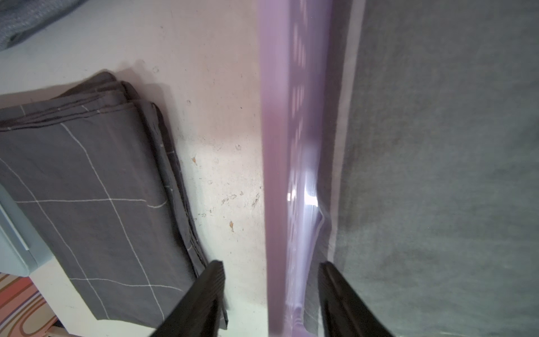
1. Robot self-check: advance 40 mm in gripper direction; still short of the pillowcase located at (x=437, y=175)? Answer in JSON.
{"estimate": false}
2. Need to align with the pillowcase located at (x=437, y=175): what's my horizontal and vertical correction? (Unit: millimetres) Answer in JSON. Use signs: + is left and down.
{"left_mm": -80, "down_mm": -44}
